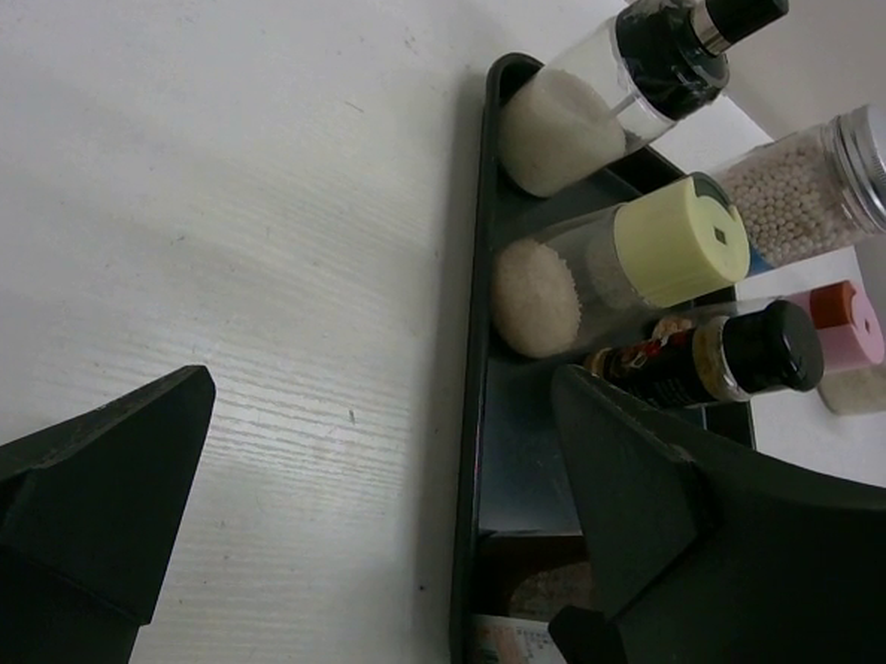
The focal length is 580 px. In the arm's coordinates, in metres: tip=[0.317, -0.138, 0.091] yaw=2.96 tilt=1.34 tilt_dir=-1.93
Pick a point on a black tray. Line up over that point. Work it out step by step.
Black tray: at (513, 478)
Spot straight below the gripper: (253, 429)
Gap right in the picture ≈ 0.129 m
Gap up in the picture ≈ -0.008 m
Picture right, in the arm's axes = (cos(yaw), sin(yaw)) = (cos(2.96), sin(2.96)) = (-0.984, 0.181)
Picture up, in the arm's axes = (-sin(yaw), cos(yaw)) = (-0.181, -0.984)
Move = gap right × picture right + gap up × picture up = 0.129 × (-0.984, 0.181) + (-0.008) × (-0.181, -0.984) = (-0.125, 0.031) m
Goal = tip + move = (0.317, -0.138) + (-0.125, 0.031) = (0.192, -0.107) m
Distance to move = √((-0.125)² + 0.031²) = 0.129 m
Lined up before the move (within 0.02 m)? 0.129 ≥ 0.02, so no
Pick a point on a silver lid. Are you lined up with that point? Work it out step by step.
Silver lid: at (861, 126)
Spot straight below the gripper: (253, 429)
Gap right in the picture ≈ 0.192 m
Gap up in the picture ≈ 0.126 m
Picture right, in the arm's axes = (cos(yaw), sin(yaw)) = (cos(2.96), sin(2.96)) = (-0.984, 0.181)
Picture up, in the arm's axes = (-sin(yaw), cos(yaw)) = (-0.181, -0.984)
Move = gap right × picture right + gap up × picture up = 0.192 × (-0.984, 0.181) + 0.126 × (-0.181, -0.984) = (-0.212, -0.089) m
Goal = tip + move = (0.317, -0.138) + (-0.212, -0.089) = (0.105, -0.227) m
Distance to move = √((-0.212)² + (-0.089)²) = 0.230 m
Lined up (within 0.02 m)? 0.230 ≥ 0.02, so no
